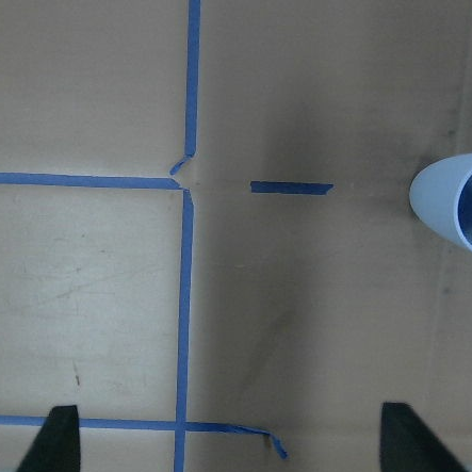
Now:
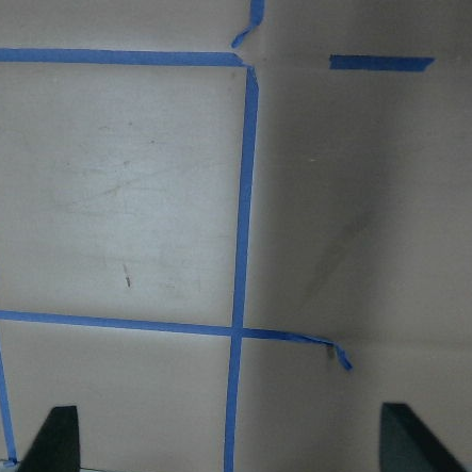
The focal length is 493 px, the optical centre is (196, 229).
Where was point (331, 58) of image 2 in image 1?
[252, 183]
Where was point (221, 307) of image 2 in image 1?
[165, 402]
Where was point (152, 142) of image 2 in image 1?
[102, 251]
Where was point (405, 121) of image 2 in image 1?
[315, 234]
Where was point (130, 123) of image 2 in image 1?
[83, 235]
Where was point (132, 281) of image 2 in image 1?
[81, 380]
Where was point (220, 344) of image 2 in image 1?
[165, 439]
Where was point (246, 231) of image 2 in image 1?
[186, 329]
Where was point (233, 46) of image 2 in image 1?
[171, 173]
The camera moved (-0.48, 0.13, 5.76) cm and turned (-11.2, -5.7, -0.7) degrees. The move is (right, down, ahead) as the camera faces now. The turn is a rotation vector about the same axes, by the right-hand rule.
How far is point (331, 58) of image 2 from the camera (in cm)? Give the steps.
In image 1: (252, 183)
Lens distortion: small
Corrected for the turn = (252, 183) rotated by (11.2, 5.7, 0.7) degrees = (307, 82)
Disparity in x = 307 - 331 = -24 px
Pixels from centre = 307 - 196 = 111 px
Depth = (focal length × move right - pixels from centre × move ahead) / disparity = (493 × (-0.48) - 111 × 5.76) / (-24) = (-236.64 - 639.36) / (-24) = -876 / (-24) = 36.5 cm
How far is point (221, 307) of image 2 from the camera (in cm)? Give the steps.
In image 1: (165, 402)
Lens distortion: small
Corrected for the turn = (165, 402) rotated by (11.2, 5.7, 0.7) degrees = (213, 299)
Disparity in x = 213 - 221 = -8 px, too small to triangulate
Depth ≈ 45.0 cm
